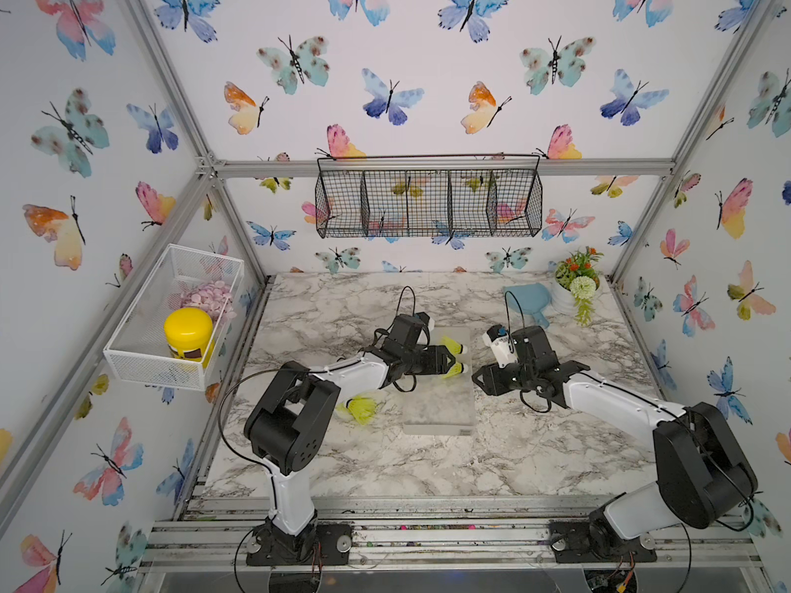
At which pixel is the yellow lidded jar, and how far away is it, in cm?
(189, 331), 64.1 cm
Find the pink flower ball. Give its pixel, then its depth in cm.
(215, 298), 70.5 cm
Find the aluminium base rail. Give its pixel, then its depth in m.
(399, 532), 0.781 m
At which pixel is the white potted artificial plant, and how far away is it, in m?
(577, 278), 1.015 m
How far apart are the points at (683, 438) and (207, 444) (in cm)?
99.8
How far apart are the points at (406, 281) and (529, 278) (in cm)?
41.2
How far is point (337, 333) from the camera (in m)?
1.096
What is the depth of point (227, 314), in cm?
72.6
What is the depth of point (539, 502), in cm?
82.6
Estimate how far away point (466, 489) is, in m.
0.827
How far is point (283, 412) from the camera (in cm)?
52.7
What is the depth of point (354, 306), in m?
1.167
